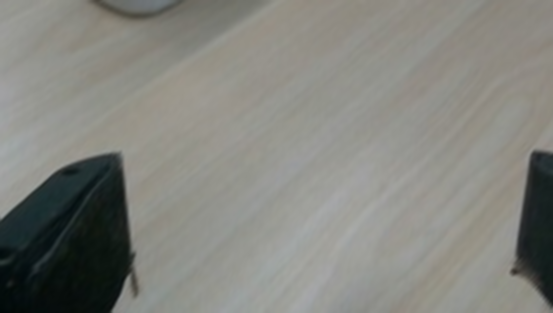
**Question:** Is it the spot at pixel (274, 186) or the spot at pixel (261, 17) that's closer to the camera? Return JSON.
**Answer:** {"value": "spot at pixel (274, 186)"}

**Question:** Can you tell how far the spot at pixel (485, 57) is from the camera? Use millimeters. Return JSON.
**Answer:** {"value_mm": 235}

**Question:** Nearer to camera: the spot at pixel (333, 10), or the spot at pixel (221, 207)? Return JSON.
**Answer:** {"value": "spot at pixel (221, 207)"}

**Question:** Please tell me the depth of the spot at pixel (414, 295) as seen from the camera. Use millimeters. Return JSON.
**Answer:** {"value_mm": 160}

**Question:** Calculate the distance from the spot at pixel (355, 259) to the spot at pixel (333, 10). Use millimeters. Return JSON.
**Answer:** {"value_mm": 143}

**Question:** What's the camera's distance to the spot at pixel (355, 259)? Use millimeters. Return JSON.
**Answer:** {"value_mm": 169}

